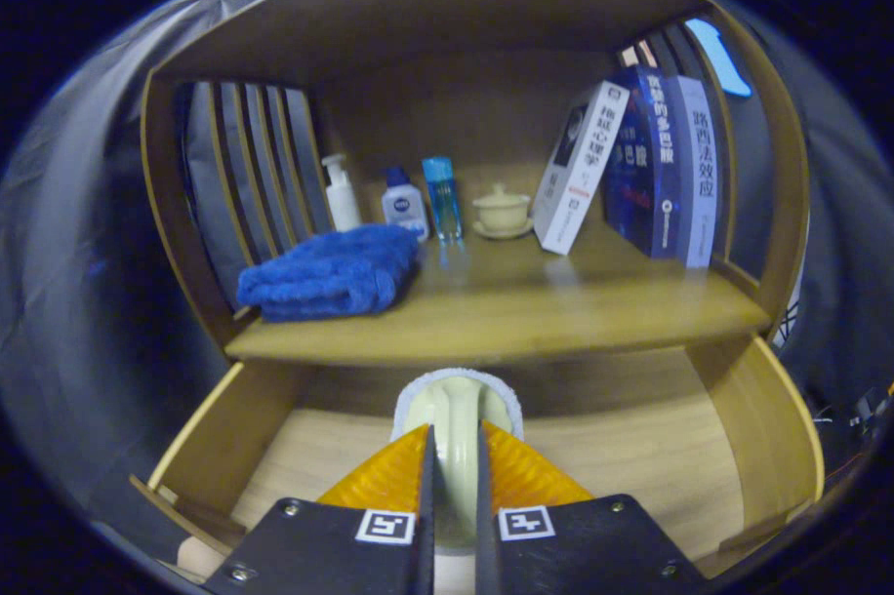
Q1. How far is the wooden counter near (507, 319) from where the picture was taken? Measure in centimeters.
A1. It's 25.7 cm away.

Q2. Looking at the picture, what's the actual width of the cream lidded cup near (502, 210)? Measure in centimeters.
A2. I'd say 7.4 cm.

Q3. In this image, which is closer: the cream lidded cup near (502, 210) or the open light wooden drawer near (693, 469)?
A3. The open light wooden drawer, by the look of it.

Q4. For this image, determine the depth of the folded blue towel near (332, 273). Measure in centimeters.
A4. About 27.8 cm from the camera.

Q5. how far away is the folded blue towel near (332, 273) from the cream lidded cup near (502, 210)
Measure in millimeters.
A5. Around 237 mm.

